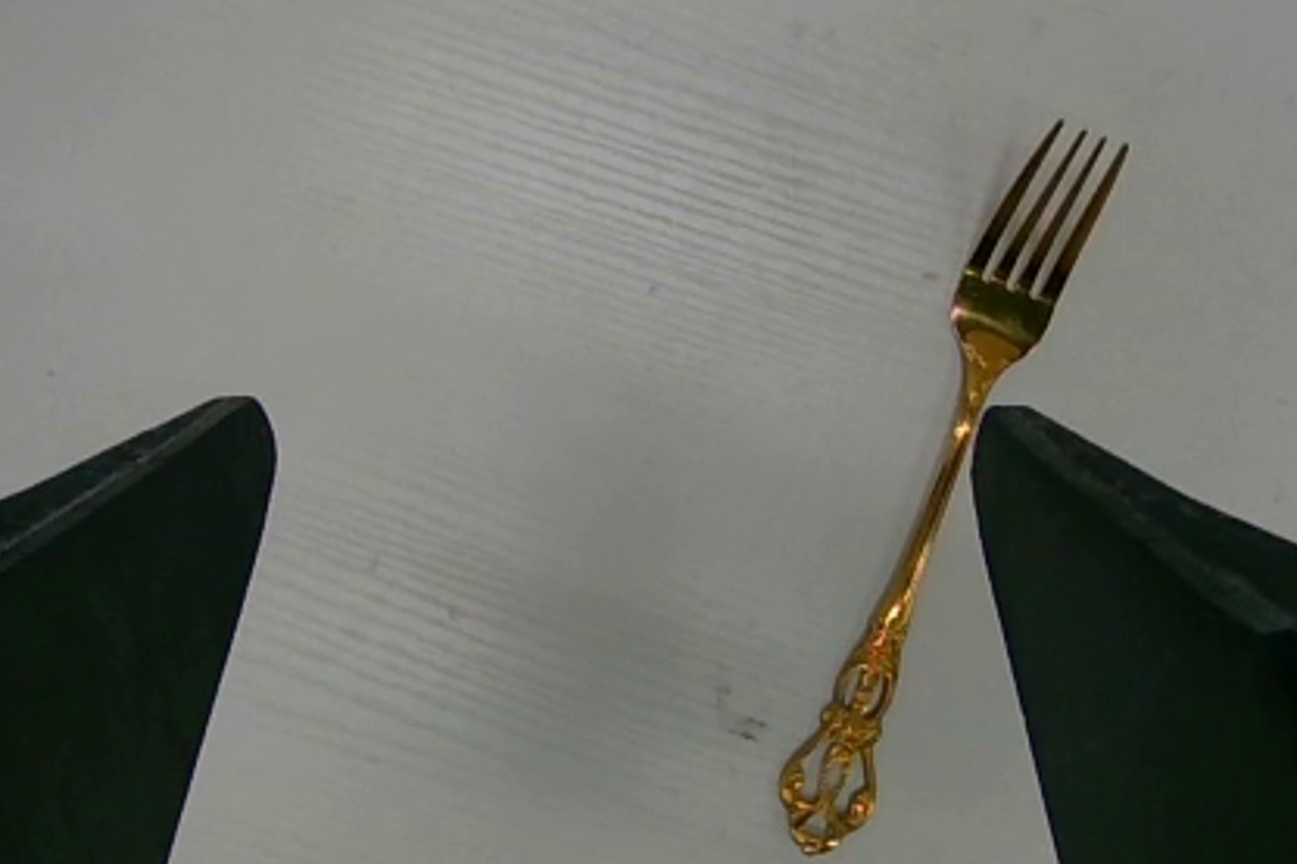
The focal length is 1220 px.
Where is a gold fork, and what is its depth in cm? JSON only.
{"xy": [1008, 285], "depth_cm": 32.8}
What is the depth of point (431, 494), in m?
0.325
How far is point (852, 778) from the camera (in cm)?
32.5
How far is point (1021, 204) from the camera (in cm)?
33.0
